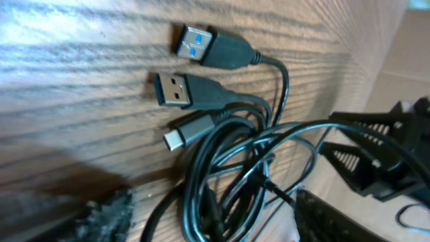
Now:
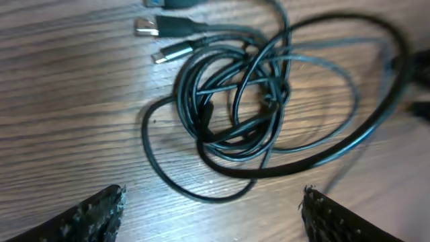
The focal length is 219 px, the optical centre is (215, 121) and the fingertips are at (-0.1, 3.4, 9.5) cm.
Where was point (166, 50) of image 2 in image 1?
[183, 125]
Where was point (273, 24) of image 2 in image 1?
[274, 93]
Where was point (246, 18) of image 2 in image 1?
[257, 84]
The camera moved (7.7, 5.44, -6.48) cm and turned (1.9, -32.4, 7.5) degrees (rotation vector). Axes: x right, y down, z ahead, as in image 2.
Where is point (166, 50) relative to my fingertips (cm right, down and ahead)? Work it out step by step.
Same point in image 1: (183, 125)
Lens distortion: small
With the camera's turn undone = (183, 125) rotated by (-1.9, 32.4, -7.5) degrees = (314, 129)
Shift in x = 314 − 166 = 148 px
Pixels from centre = 314 − 215 = 99 px
Depth = (focal length × move right − pixels from centre × move ahead) ÷ shift = (219 × 7.7 − 99 × (-6.48)) ÷ 148 = (1686.3 − (-641.52)) ÷ 148 = 2327.82 ÷ 148 = 15.7 cm
Right of the camera = (x − centre x) × depth ÷ focal length = (166 − 215) × 15.7 ÷ 219 = -3.5 cm
Down from the camera = (y − centre y) × depth ÷ focal length = (50 − 121) × 15.7 ÷ 219 = -5.1 cm
Offset = (right, down, depth) − fingertips = (-3.5, -5.1, 15.7) − (-0.1, 3.4, 9.5) = (-3.4, -8.5, 6.2) cm
Is that point where the fingertips would close? no
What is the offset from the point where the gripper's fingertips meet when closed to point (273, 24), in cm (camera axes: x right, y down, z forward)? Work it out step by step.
Same point in image 1: (274, 93)
Lens distortion: small
With the camera's turn undone = (274, 93) rotated by (-1.9, 32.4, -7.5) degrees = (446, 69)
Shift in x = 446 − 273 = 173 px
Pixels from centre = 446 − 215 = 231 px
Depth = (focal length × move right − pixels from centre × move ahead) ÷ shift = (219 × 7.7 − 231 × (-6.48)) ÷ 173 = (1686.3 − (-1496.88)) ÷ 173 = 3183.18 ÷ 173 = 18.4 cm
Right of the camera = (x − centre x) × depth ÷ focal length = (273 − 215) × 18.4 ÷ 219 = 4.9 cm
Down from the camera = (y − centre y) × depth ÷ focal length = (24 − 121) × 18.4 ÷ 219 = -8.1 cm
Offset = (right, down, depth) − fingertips = (4.9, -8.1, 18.4) − (-0.1, 3.4, 9.5) = (5.0, -11.5, 8.9) cm
Is that point where the fingertips would close? no
